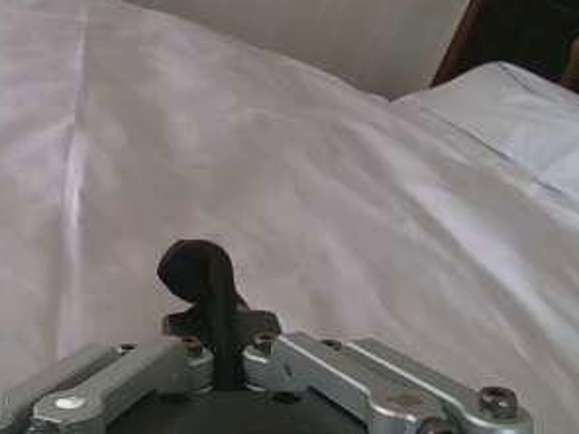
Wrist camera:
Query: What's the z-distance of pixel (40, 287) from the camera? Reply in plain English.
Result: 14.1 in, roughly.
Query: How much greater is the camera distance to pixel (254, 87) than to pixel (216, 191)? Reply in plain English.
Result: Around 15.9 in, I think.
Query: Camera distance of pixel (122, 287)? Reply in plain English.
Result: Around 15.8 in.
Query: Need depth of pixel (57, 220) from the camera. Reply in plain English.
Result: About 17.1 in.
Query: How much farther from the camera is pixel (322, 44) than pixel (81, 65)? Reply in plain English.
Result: Estimated 109.4 in.
